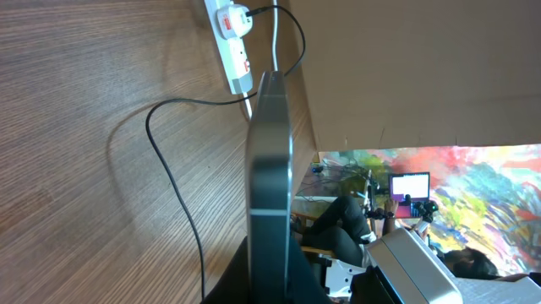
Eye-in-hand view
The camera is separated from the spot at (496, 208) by 232 cm.
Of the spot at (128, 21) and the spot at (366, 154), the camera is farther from the spot at (366, 154).
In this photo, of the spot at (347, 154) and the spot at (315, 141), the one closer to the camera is the spot at (315, 141).
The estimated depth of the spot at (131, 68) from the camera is 33 cm.
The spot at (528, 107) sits 72 cm from the camera.
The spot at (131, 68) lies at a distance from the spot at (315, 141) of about 77 cm.
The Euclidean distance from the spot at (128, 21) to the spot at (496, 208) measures 296 cm.
